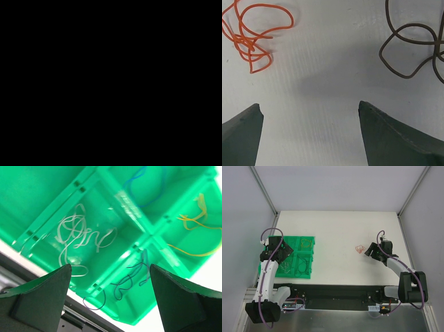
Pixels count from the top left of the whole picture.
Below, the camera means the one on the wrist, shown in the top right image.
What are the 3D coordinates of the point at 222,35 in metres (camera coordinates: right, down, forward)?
(-0.105, -0.045, 0.203)

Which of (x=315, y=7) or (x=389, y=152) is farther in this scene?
(x=315, y=7)

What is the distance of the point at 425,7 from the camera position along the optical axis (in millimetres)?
142

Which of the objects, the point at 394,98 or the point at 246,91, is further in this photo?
the point at 246,91

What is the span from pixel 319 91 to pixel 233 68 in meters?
0.092

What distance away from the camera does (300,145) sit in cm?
19.9

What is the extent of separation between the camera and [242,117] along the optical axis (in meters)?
0.113

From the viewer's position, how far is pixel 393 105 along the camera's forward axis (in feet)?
0.531

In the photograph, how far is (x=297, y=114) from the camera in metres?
0.193

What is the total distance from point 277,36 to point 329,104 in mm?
72

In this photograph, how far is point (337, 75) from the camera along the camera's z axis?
0.172 meters

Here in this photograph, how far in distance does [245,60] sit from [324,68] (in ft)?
0.242

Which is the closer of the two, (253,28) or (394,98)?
(394,98)

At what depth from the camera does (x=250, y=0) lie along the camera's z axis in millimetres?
184

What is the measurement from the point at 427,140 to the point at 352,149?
10.1 cm

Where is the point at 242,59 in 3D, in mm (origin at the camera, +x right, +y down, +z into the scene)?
(-85, -22, 201)

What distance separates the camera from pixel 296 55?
0.180 m
